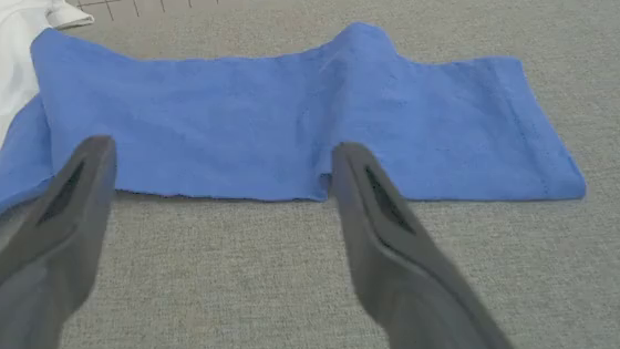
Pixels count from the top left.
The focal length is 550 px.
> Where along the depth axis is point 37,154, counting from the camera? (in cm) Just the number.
28.1
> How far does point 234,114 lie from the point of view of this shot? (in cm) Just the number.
30.6
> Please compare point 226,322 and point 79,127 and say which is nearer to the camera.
point 226,322
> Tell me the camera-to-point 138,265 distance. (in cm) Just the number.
24.3
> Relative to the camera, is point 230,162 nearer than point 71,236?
no
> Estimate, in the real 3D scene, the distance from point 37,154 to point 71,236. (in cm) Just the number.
23.6
